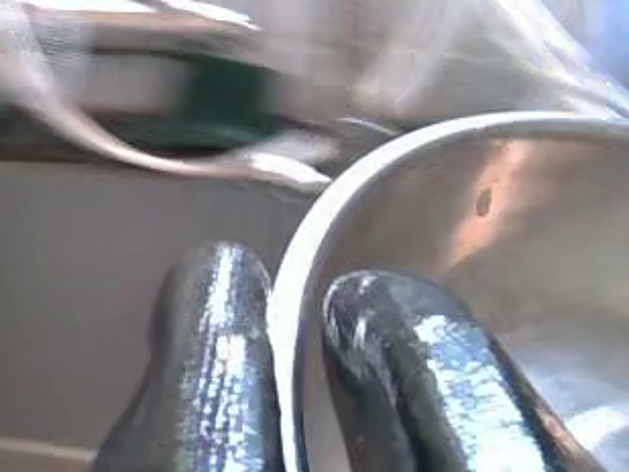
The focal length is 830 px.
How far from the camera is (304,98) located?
0.484 metres

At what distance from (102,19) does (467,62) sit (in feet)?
0.633

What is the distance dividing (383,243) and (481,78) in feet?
1.049

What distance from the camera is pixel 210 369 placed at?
7.0 centimetres

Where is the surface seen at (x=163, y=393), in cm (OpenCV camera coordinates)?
(-1.3, 1.3, 6.8)

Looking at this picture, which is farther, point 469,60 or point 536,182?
point 469,60

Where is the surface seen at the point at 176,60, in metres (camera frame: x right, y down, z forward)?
(-0.080, -0.102, 0.467)

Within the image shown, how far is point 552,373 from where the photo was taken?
17.5 centimetres

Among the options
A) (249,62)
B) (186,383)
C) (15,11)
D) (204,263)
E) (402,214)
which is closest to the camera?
(186,383)

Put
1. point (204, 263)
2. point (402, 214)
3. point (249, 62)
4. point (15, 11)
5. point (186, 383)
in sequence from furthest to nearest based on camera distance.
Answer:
point (249, 62) → point (15, 11) → point (402, 214) → point (204, 263) → point (186, 383)

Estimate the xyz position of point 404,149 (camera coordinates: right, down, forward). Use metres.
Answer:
(0.016, -0.016, 0.152)

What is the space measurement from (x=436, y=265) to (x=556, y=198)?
33 millimetres

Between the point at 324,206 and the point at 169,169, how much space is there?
31.5cm

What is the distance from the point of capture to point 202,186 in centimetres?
44.9

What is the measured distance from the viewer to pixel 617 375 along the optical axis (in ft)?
0.581

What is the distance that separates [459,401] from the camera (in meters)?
0.069

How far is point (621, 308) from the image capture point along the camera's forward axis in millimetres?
182

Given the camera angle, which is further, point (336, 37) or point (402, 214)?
point (336, 37)

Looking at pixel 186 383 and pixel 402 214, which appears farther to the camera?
pixel 402 214

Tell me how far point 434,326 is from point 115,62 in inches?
16.13

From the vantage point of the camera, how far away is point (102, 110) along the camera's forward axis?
18.30 inches

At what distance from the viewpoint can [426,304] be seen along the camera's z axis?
8.5 centimetres
